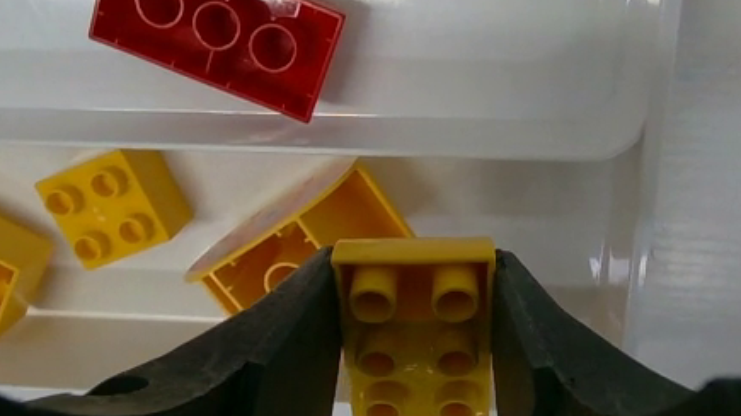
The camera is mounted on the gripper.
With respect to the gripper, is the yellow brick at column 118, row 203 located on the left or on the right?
left
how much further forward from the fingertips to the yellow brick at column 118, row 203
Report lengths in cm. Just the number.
4.2
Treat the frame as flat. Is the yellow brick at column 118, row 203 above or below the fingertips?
above
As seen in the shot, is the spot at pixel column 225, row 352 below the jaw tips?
yes
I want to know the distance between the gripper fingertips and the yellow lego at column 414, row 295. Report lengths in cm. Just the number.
1.4
